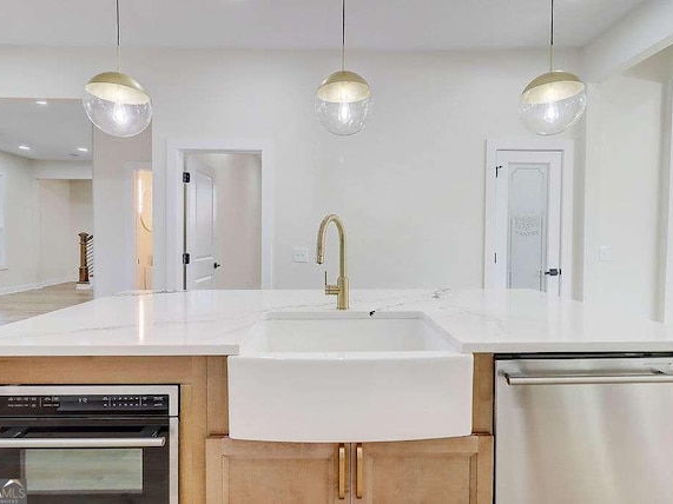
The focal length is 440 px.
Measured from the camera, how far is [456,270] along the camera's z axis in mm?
3843

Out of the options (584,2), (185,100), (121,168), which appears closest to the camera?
(584,2)

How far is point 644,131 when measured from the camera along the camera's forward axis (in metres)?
3.73

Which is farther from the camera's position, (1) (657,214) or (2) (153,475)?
(1) (657,214)

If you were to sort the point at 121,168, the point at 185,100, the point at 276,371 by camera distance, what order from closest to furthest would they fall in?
the point at 276,371, the point at 185,100, the point at 121,168

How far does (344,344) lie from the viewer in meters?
1.69

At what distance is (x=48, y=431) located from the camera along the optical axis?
45.3 inches

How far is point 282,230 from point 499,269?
1881mm

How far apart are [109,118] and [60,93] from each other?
2050 millimetres

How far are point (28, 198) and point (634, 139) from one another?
9830 mm

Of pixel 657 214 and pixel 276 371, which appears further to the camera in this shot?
pixel 657 214

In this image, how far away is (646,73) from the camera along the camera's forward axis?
12.2 feet

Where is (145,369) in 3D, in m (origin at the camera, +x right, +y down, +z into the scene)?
(-0.52, 0.32, 1.21)

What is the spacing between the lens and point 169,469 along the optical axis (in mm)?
1195

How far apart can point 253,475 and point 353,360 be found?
0.43 m

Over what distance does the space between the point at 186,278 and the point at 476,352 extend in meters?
3.10

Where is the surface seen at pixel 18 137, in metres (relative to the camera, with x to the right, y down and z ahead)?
(-4.90, -1.77, 6.76)

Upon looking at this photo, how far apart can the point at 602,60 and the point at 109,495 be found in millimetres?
4089

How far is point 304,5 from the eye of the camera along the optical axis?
119 inches

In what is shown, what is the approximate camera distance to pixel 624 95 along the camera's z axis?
3728 millimetres

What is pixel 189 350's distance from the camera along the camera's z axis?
118 centimetres

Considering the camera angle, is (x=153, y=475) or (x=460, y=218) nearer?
(x=153, y=475)

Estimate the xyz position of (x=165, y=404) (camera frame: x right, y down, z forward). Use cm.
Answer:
(-46, 41, 120)
